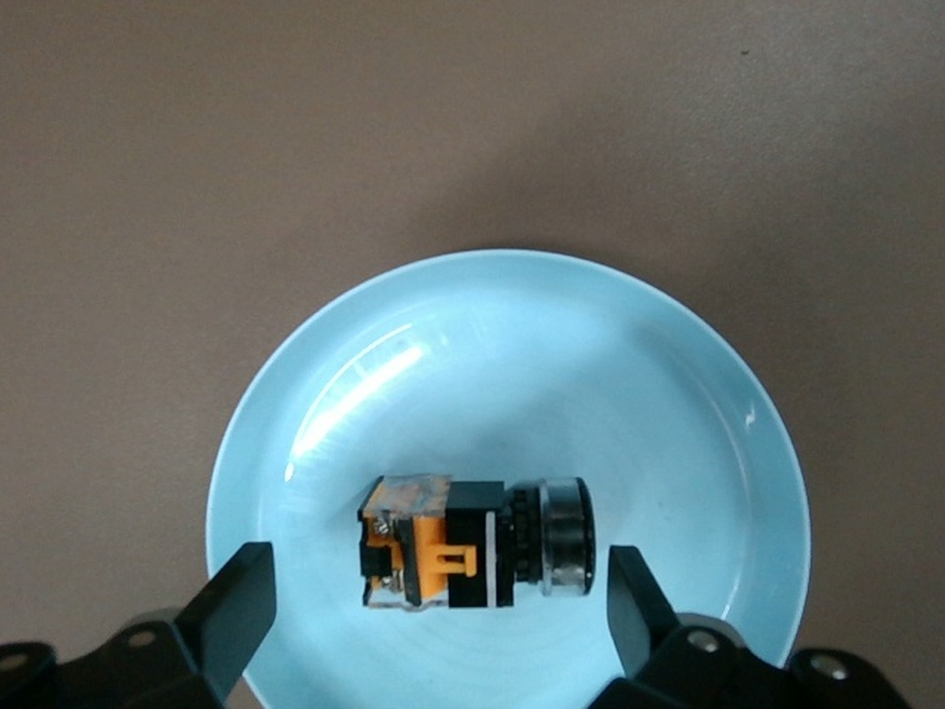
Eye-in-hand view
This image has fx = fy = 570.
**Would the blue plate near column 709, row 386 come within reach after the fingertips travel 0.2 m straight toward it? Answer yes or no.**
Yes

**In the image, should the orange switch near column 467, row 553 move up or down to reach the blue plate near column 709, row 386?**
Up

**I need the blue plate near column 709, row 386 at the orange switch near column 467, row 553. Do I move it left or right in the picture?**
Left

